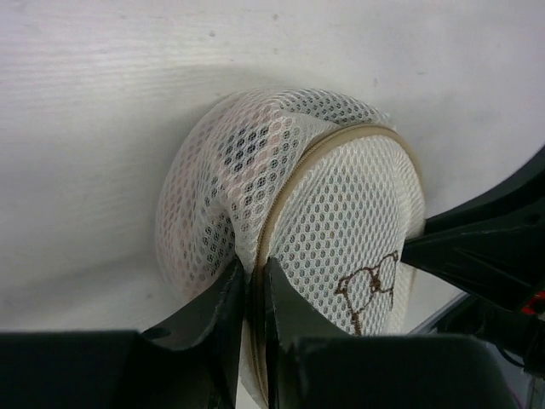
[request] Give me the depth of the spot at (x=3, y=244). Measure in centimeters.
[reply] ~14.2 cm.
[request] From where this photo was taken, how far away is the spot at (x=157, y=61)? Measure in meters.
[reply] ~0.164 m.
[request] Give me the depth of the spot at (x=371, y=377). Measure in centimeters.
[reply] ~3.1 cm.
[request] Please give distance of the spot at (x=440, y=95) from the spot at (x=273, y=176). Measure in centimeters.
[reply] ~26.0 cm.
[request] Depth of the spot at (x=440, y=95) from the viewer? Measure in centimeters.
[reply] ~31.8 cm.
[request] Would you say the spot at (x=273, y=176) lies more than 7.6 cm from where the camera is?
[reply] Yep.
